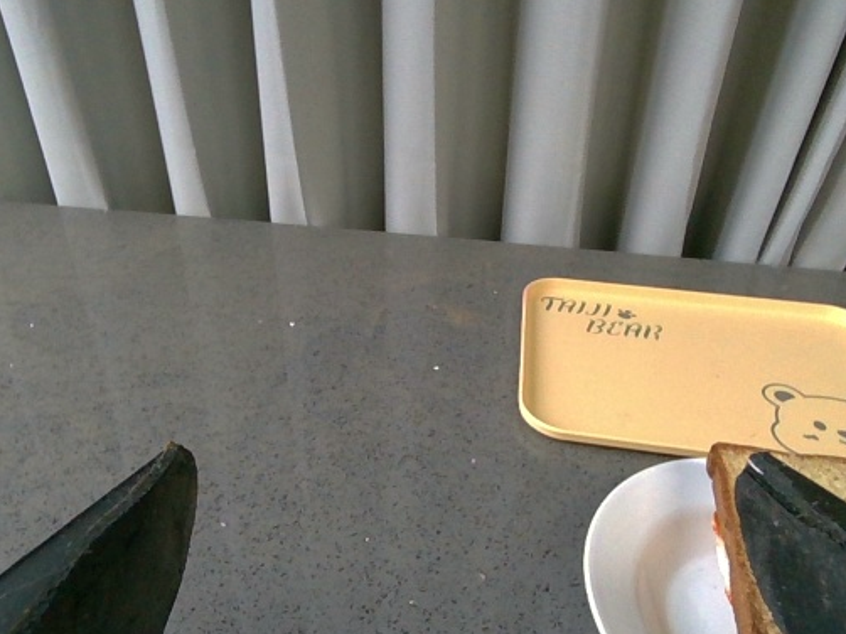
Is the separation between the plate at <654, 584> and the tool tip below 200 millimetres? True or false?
False.
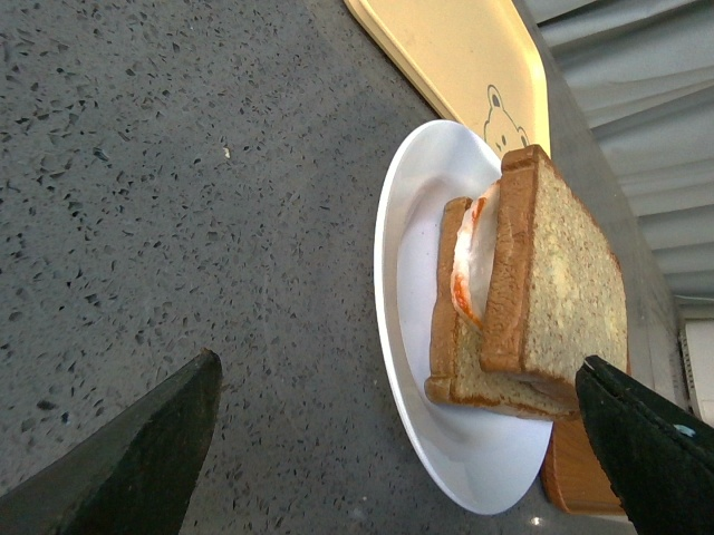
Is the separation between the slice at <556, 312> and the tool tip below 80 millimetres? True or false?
False.
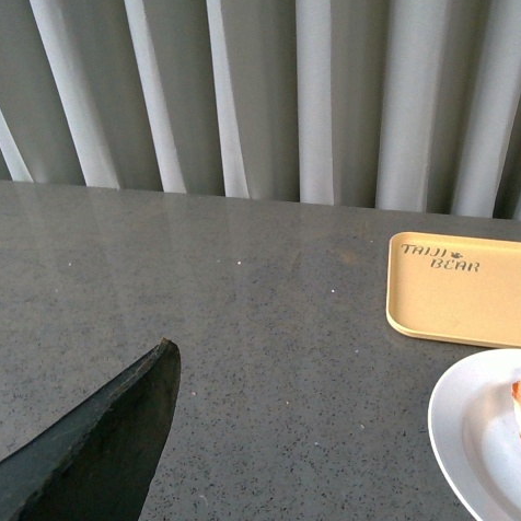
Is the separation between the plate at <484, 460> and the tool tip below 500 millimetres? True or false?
True.
